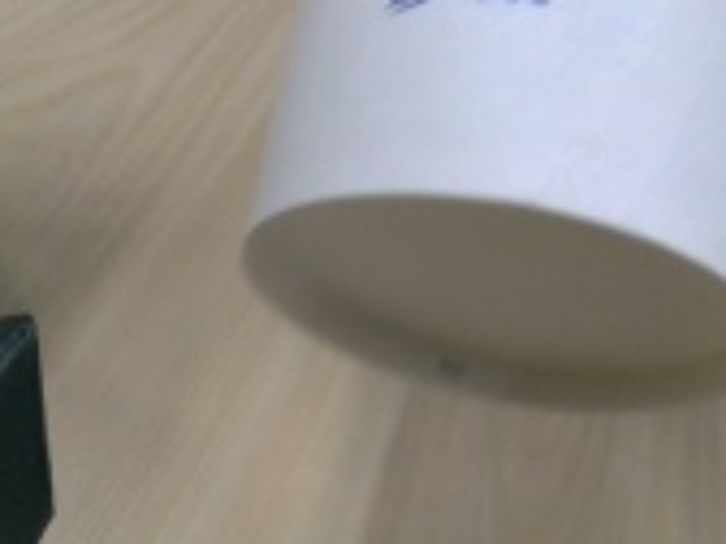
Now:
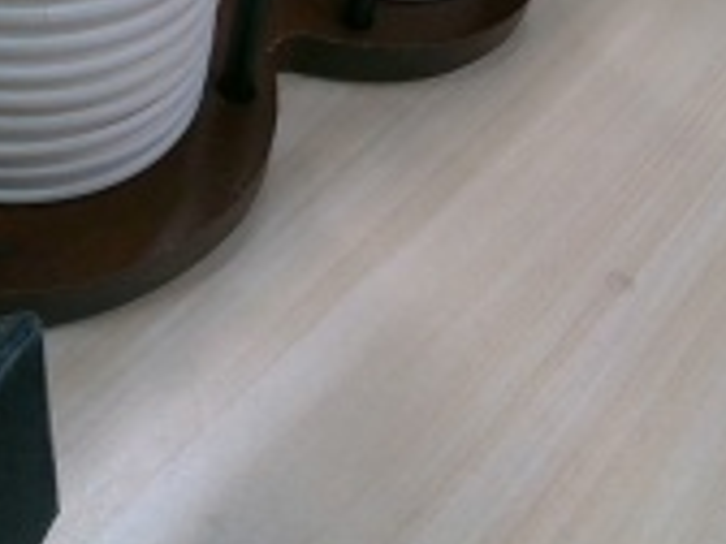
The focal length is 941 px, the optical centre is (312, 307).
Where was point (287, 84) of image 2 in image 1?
out of view
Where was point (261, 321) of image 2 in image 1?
out of view
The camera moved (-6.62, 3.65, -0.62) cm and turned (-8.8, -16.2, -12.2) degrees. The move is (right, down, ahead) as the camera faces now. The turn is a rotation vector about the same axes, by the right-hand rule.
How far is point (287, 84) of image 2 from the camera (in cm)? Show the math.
Match in image 1: out of view, so can't triangulate
Depth by eye ≈ 20.9 cm
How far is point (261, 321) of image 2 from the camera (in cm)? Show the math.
Match in image 1: out of view, so can't triangulate
Depth by eye ≈ 17.2 cm
